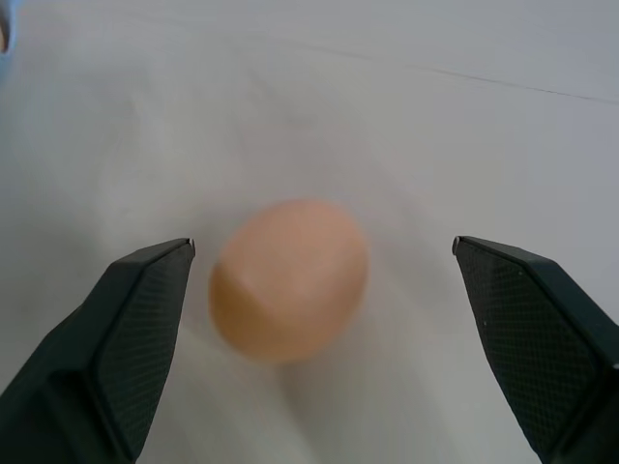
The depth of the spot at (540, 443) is 7 centimetres.
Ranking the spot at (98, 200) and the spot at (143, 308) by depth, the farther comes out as the spot at (98, 200).
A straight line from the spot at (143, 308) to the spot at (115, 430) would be 2 centimetres long.
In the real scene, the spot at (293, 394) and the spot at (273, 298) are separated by 3 centimetres, point to point.
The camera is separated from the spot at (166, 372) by 8 centimetres.
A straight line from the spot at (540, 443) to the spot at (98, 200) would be 16 centimetres long.
